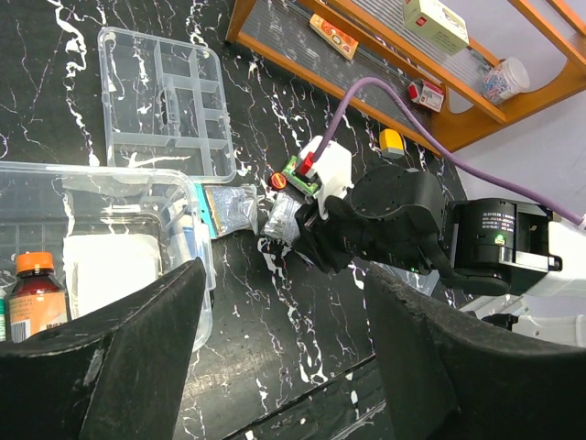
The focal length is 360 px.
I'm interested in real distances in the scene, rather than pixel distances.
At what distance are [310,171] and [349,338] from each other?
0.947ft

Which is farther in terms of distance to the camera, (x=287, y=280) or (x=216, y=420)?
(x=287, y=280)

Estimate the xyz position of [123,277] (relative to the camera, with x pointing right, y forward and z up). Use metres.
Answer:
(-0.179, 0.391, -0.060)

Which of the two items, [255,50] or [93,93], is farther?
[255,50]

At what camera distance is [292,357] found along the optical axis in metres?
0.477

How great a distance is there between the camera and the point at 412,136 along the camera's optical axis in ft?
2.333

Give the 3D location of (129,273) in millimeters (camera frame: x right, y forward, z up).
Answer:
(-174, 397, -57)

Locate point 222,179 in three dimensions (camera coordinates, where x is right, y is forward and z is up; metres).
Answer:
(-0.083, 0.471, 0.057)

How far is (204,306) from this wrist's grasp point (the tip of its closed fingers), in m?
0.189

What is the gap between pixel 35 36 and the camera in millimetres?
417

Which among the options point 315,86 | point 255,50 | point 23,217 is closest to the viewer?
point 23,217

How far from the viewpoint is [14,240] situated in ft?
1.166

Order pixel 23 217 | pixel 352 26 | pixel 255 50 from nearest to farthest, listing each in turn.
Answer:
pixel 23 217 → pixel 255 50 → pixel 352 26

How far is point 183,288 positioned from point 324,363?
0.425m

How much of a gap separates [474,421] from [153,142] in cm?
45.4

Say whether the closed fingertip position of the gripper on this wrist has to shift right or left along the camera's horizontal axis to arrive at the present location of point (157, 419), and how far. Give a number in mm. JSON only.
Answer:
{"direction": "left", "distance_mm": 34}

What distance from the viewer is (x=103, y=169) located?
30.7 cm

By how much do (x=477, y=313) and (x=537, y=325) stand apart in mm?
219

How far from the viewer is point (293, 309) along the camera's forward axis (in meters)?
0.497

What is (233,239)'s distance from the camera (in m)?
0.479

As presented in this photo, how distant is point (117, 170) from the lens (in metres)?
0.313

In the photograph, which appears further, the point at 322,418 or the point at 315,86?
the point at 315,86

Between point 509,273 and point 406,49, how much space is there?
374 millimetres

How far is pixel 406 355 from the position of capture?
0.095 m

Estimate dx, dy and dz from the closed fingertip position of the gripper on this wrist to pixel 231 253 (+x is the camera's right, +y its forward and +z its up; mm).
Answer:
(-70, 323, -21)

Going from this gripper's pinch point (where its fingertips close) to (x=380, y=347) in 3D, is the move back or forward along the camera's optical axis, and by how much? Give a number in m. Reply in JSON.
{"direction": "back", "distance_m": 0.029}

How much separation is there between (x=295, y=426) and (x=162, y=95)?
1.529ft
